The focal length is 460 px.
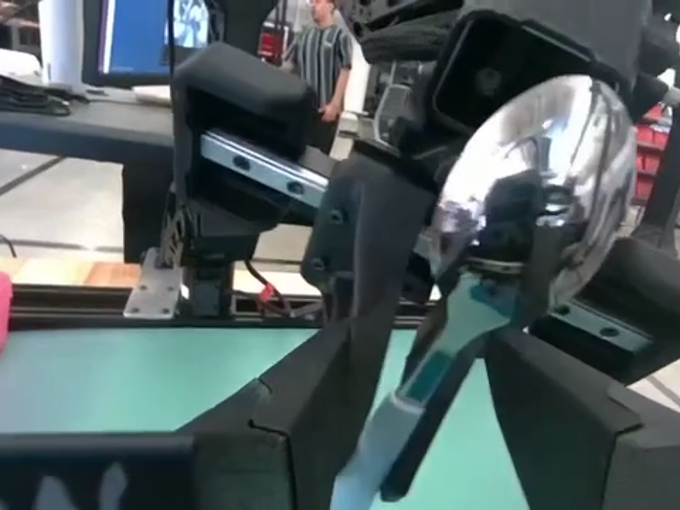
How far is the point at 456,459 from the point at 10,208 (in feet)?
10.783

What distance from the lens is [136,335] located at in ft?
1.630

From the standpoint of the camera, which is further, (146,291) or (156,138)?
(156,138)

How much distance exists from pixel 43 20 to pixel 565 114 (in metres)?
1.183

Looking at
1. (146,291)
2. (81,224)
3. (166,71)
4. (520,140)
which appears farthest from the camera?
(81,224)

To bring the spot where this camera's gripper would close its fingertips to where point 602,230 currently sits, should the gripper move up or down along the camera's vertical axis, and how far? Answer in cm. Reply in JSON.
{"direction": "up", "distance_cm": 2.5}

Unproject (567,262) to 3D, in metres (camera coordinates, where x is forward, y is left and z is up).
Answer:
(0.089, -0.046, -0.002)

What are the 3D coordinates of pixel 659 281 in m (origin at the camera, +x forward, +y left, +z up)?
(0.127, -0.094, -0.008)

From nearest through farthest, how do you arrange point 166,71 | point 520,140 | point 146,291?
point 520,140, point 146,291, point 166,71

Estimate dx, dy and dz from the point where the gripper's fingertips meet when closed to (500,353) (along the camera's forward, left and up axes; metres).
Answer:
(-0.016, -0.014, 0.000)

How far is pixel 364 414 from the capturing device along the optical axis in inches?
4.22

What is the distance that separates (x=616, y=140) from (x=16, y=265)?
672 mm

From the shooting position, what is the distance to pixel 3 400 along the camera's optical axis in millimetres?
393

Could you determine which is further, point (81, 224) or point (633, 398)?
point (81, 224)

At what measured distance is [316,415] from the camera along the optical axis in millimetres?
72

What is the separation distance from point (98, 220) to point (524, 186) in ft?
10.731

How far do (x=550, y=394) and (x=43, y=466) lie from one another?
0.067 meters

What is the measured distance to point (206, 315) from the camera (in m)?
0.531

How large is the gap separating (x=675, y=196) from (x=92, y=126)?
3.012 feet

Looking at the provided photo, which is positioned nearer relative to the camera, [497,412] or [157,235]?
[497,412]

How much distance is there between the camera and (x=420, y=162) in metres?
0.139

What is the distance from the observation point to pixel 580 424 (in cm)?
6.3

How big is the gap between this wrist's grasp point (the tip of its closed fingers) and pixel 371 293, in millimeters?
19

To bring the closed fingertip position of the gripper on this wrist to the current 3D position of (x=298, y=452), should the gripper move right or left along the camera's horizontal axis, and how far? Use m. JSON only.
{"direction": "left", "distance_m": 0.025}

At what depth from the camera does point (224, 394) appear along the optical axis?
432 mm

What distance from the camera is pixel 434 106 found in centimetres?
13.1

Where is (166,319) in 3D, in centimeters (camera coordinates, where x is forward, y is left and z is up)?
(51.4, 18.7, -7.0)
